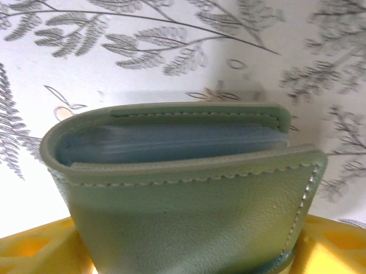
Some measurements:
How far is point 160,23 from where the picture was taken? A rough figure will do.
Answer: 8 cm.
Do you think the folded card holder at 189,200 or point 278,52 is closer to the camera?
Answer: The folded card holder at 189,200.
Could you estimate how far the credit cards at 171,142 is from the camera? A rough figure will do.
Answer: 7 cm.
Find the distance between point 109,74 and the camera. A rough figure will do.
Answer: 9 cm.
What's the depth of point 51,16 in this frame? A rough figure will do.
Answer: 8 cm.
